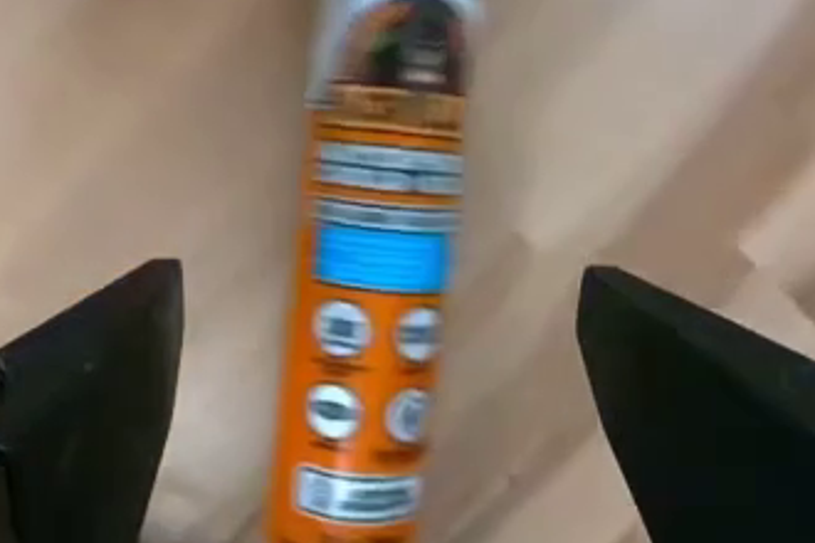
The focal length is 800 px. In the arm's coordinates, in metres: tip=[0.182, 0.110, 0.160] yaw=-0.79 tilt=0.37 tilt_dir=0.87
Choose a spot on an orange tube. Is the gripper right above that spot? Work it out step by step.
Orange tube: at (376, 238)
Spot straight below the gripper: (378, 244)
Error right in the picture ≈ -0.001 m
Error up in the picture ≈ 0.002 m
Picture right, in the arm's axes = (cos(yaw), sin(yaw)) = (cos(-0.79), sin(-0.79)) = (0.704, -0.710)
Picture up, in the arm's axes = (-sin(yaw), cos(yaw)) = (0.710, 0.704)
Move = error right × picture right + error up × picture up = -0.001 × (0.704, -0.710) + 0.002 × (0.710, 0.704) = (0.001, 0.002) m
New position = tip + move = (0.182, 0.110) + (0.001, 0.002) = (0.183, 0.112) m
Length of the move = √(0.001² + 0.002²) = 0.002 m
Lined up (within 0.02 m)? 0.002 < 0.02, so yes
